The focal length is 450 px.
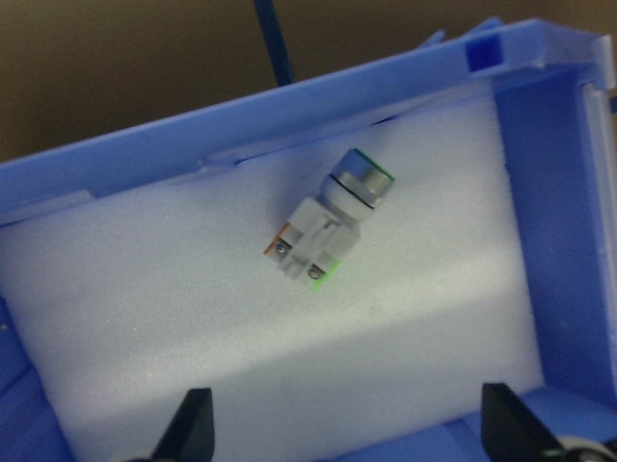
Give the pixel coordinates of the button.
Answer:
[332, 226]

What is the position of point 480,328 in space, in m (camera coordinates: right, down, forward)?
(0.106, 0.062, 0.280)

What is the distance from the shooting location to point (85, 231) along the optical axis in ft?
0.81

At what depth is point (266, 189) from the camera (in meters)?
0.26

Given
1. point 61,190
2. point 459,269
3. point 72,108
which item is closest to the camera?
point 61,190

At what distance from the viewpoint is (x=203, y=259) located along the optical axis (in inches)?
10.16

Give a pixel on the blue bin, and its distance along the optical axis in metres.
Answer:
(288, 124), 0.123 metres

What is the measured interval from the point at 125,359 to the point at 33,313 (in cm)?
5.7

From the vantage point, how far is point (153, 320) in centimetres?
26.0

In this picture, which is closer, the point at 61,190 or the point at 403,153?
the point at 61,190

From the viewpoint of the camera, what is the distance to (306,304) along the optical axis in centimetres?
26.8

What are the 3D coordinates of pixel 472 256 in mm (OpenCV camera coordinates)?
(98, 16, 272)

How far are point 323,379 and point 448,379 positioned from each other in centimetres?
8.0

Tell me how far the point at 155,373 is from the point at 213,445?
13.4cm

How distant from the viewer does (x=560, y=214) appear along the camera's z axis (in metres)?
0.23

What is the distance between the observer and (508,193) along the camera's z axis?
0.27m

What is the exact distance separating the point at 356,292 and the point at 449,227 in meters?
0.07

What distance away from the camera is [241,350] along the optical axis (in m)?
0.27

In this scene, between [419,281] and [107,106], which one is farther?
[419,281]
